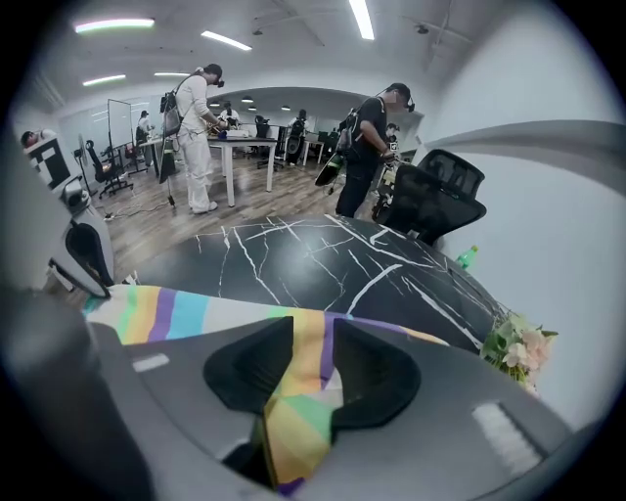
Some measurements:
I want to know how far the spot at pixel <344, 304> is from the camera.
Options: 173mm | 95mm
173mm

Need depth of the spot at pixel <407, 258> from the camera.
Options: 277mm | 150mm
277mm

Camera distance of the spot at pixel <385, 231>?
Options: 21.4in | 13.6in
13.6in

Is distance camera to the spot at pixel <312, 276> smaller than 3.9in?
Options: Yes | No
No

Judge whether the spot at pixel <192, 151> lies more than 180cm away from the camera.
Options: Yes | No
No

